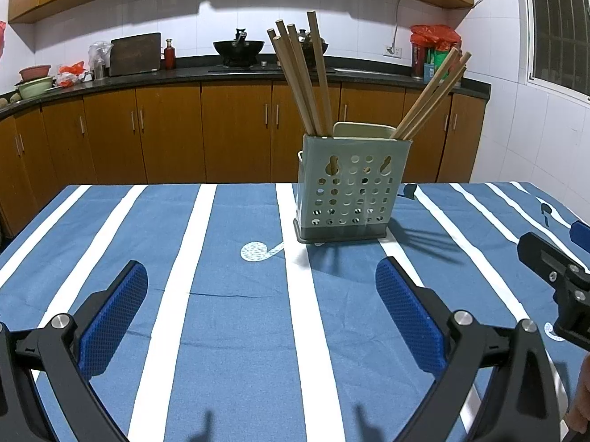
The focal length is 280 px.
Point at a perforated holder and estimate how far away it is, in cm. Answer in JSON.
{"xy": [351, 173], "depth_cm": 30.8}
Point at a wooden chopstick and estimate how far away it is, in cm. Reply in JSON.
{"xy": [452, 56], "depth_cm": 20.1}
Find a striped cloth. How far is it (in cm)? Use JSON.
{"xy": [261, 346], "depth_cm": 21.3}
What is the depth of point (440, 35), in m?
1.547
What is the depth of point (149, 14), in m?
1.651
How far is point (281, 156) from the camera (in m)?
1.577
